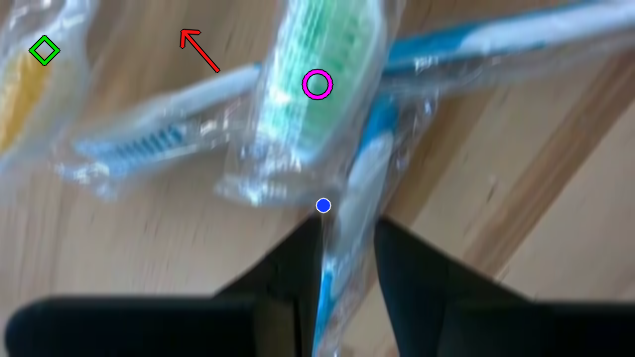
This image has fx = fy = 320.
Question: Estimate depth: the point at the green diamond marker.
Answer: About 7.6 cm.

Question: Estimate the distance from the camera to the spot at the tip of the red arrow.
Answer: About 8.0 cm.

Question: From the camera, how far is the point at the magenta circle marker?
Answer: About 6.6 cm.

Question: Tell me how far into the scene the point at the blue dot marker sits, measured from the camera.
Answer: About 10.3 cm.

